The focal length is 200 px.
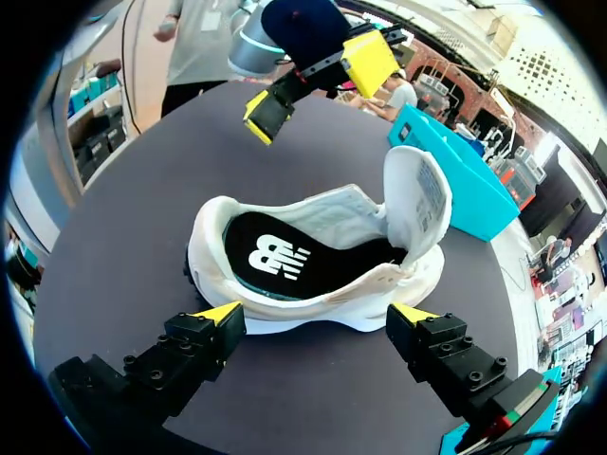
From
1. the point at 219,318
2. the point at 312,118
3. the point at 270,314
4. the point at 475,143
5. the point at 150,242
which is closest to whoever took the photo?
the point at 219,318

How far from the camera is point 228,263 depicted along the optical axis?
0.339 ft

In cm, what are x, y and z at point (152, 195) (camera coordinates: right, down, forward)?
(-24.0, -5.5, 21.5)

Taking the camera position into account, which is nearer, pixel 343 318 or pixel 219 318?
pixel 219 318

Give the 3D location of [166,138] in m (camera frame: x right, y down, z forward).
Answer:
(-0.311, -0.195, 0.293)

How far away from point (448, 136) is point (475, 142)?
3.00 m

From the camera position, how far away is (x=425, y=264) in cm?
19.2

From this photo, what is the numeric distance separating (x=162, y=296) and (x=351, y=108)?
836 millimetres

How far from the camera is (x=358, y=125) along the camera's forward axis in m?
0.57

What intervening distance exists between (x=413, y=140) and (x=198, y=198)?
48.3cm

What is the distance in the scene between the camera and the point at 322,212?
166mm

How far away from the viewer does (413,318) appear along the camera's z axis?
0.265ft

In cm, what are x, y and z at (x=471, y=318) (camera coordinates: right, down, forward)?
(27.4, 15.2, 25.0)

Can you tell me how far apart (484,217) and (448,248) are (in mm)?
150

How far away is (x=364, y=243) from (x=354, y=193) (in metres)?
0.05

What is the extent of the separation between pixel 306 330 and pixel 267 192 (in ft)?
0.63

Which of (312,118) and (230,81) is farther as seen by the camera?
(230,81)

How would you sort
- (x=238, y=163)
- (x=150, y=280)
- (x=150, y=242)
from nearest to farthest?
(x=150, y=280) → (x=150, y=242) → (x=238, y=163)

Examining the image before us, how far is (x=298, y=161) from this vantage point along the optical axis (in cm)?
34.7

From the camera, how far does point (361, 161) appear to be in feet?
1.37

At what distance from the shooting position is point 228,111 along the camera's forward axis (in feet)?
1.35

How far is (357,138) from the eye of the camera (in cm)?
49.0
